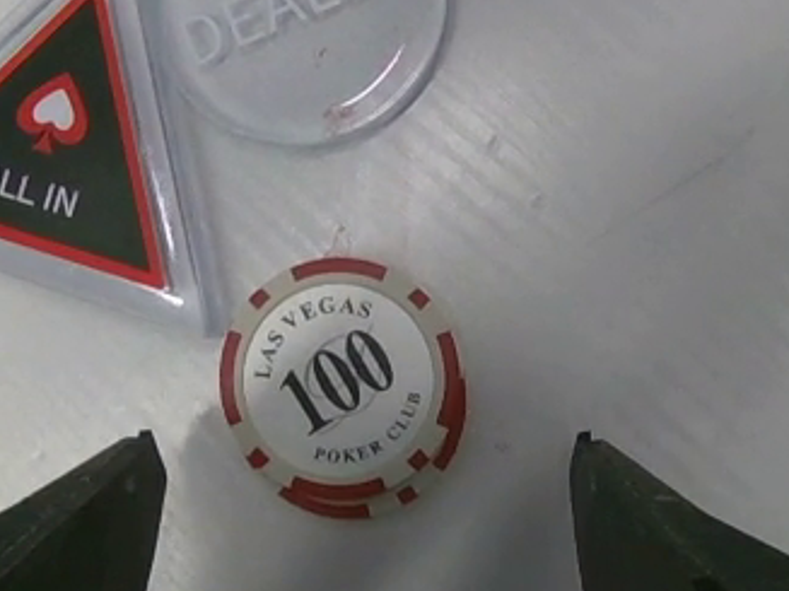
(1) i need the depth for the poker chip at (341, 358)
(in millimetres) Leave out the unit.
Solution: 161
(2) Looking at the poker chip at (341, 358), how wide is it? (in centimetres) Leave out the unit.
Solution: 4.1
